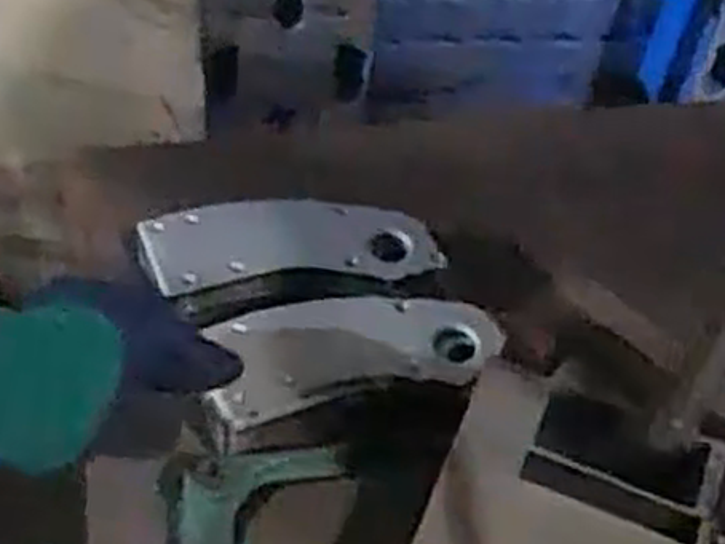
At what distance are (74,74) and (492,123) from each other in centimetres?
48.0

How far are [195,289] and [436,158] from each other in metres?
0.246

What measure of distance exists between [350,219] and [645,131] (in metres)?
0.236

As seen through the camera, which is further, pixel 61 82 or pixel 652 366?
pixel 61 82

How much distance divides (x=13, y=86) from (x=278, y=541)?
71.3cm

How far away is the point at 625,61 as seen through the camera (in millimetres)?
1162

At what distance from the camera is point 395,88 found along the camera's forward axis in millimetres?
1195

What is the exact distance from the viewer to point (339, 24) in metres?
0.935

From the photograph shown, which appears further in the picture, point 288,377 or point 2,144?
point 2,144

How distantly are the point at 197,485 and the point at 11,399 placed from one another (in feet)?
0.483

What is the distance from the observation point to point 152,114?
1.214 metres

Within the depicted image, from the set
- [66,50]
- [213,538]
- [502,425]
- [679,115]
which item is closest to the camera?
[502,425]

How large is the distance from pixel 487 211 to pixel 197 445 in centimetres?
30.8

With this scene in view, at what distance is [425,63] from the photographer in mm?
1175

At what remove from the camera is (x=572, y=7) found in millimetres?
1117

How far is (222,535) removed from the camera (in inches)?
24.52

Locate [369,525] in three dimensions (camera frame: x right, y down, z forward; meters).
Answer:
(0.003, 0.129, 0.621)

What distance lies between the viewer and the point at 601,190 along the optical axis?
84.5 centimetres

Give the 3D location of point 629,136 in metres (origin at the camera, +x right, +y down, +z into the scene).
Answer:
(0.185, -0.094, 0.849)

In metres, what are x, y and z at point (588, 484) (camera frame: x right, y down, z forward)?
(0.100, 0.095, 0.548)

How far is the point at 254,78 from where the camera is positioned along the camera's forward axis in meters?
0.995

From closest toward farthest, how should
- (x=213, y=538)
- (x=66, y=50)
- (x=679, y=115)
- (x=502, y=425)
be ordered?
(x=502, y=425)
(x=213, y=538)
(x=679, y=115)
(x=66, y=50)

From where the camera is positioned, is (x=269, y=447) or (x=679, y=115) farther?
(x=679, y=115)
